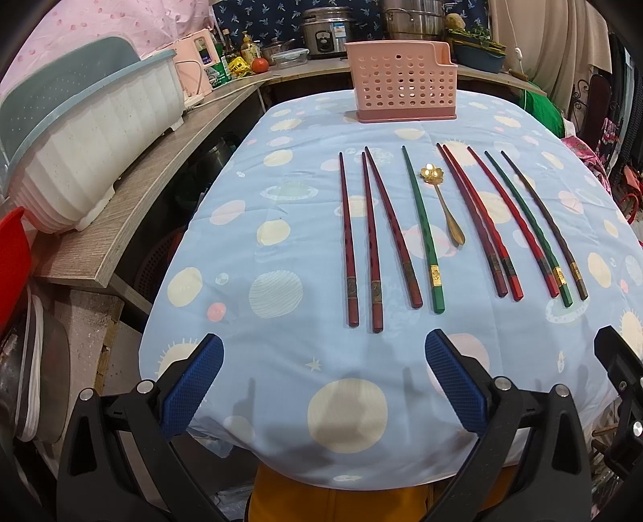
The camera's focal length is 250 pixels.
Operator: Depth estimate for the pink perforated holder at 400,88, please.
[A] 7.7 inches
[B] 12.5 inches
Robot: B
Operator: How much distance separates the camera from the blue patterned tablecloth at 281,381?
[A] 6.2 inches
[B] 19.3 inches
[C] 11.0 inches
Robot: A
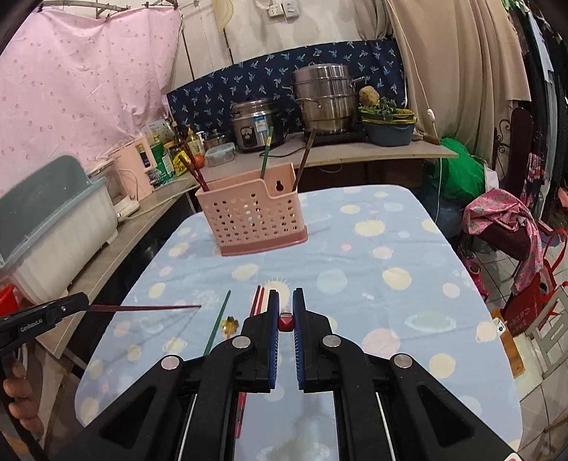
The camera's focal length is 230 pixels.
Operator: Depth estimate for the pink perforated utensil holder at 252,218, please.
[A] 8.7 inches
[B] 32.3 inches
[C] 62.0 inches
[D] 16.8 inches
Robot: D
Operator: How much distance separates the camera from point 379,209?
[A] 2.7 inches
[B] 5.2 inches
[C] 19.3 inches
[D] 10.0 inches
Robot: C
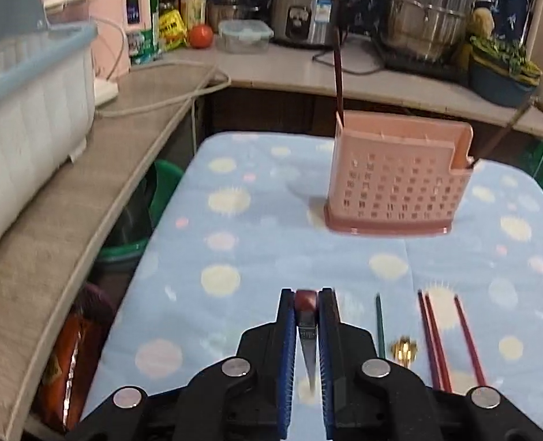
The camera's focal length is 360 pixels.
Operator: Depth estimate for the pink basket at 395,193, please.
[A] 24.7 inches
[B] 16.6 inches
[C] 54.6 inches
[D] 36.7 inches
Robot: B
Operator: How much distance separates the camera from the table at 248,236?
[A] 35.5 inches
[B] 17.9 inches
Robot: B
